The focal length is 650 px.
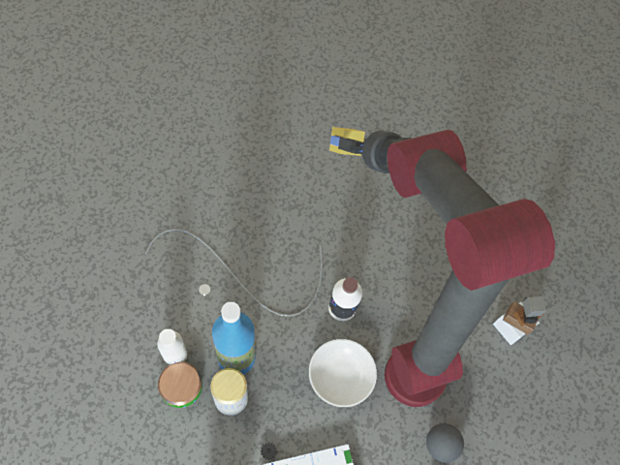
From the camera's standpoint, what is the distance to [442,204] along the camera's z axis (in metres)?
0.940

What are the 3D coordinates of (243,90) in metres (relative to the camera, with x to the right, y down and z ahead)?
(-0.166, -0.356, 1.635)

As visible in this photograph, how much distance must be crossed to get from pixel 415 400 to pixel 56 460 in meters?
0.697

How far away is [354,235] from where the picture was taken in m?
1.481

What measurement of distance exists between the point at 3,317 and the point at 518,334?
1065 millimetres

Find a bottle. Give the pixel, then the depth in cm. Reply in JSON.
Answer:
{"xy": [234, 339], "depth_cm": 113.7}

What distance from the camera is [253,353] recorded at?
4.129 feet

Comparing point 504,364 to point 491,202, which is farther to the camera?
point 504,364

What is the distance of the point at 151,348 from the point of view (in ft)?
4.391

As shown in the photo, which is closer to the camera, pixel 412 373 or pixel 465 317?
pixel 465 317

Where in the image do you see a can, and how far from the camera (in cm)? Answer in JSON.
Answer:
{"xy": [230, 391], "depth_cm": 119.1}

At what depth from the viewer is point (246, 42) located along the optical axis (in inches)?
67.06

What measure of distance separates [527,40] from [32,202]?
1.337 metres

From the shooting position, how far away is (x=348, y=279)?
1283mm

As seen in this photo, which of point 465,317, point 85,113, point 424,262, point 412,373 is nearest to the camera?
point 465,317

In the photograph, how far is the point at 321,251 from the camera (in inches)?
57.26

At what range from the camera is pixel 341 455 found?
1.247 metres

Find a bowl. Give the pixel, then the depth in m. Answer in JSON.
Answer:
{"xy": [342, 373], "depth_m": 1.339}

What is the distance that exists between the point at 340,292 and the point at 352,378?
18.7 centimetres

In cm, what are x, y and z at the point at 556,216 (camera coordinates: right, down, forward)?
(58.5, -3.8, 154.0)
